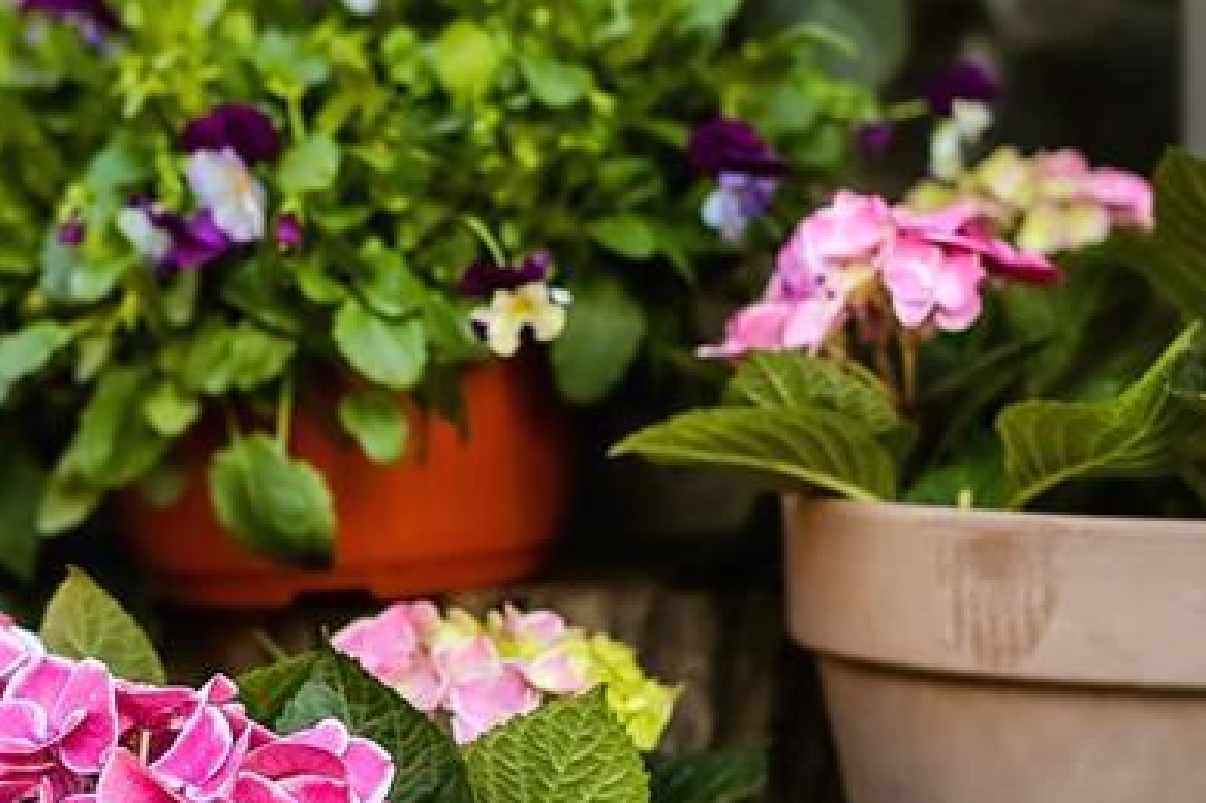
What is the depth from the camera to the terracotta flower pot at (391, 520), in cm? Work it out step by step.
Edge pixels: (145, 571), (567, 455)
Actual size across the line of sight ≈ 14.8 cm
Apparent size = √((567 − 145)² + (571 − 455)²) = 438 px
Focal length ≈ 6910 px
Distance = focal length × actual size ÷ apparent size = 6910 × 14.8 ÷ 438 = 233.5 cm
